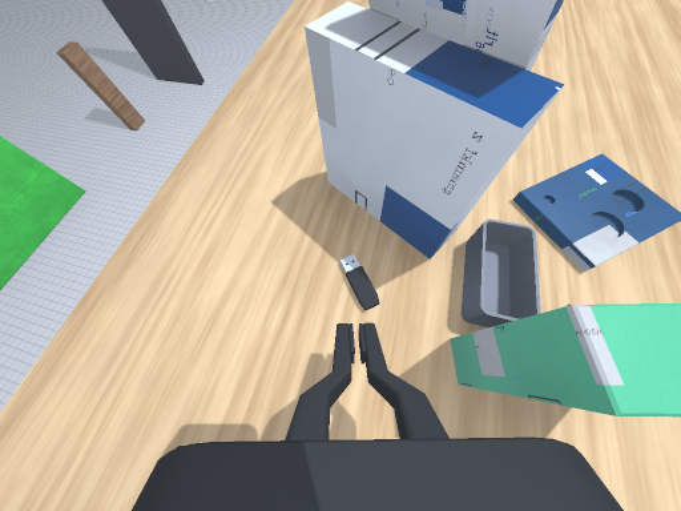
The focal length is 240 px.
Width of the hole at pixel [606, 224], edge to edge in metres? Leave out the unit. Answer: 0.023
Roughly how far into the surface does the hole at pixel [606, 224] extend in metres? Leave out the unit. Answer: 0.004
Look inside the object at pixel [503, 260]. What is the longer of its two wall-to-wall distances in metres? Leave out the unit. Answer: 0.064
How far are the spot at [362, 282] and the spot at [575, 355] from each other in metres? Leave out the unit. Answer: 0.119
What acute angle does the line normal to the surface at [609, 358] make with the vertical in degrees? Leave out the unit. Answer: 0
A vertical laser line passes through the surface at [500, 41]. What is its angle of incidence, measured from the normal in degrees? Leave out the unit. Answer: 64
